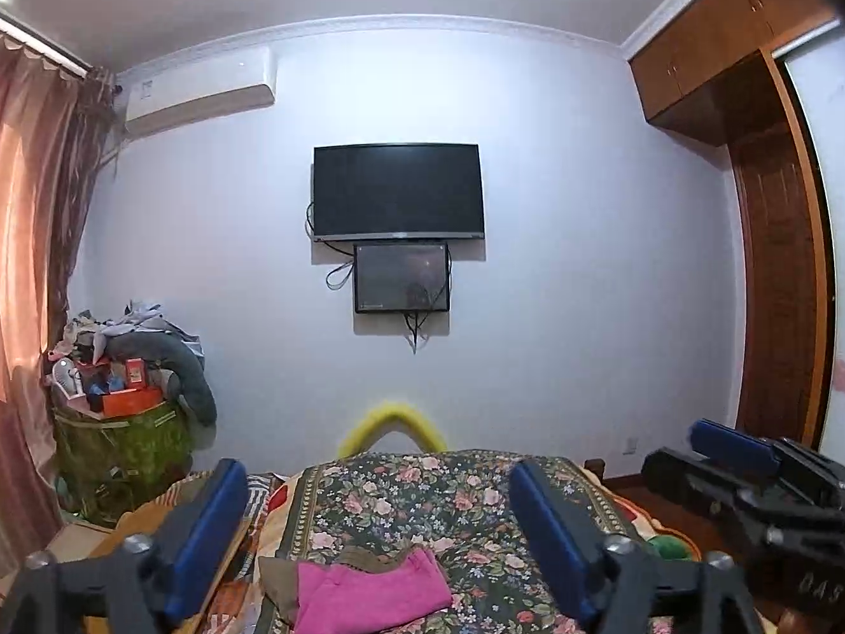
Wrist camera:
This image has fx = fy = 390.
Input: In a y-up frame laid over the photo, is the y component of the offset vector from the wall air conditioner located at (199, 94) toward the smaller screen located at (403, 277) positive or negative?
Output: negative
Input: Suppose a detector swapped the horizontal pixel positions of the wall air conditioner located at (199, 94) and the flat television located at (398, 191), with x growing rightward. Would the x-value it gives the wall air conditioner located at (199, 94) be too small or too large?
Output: too large
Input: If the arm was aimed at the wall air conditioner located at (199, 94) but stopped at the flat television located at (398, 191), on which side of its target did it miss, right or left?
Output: right
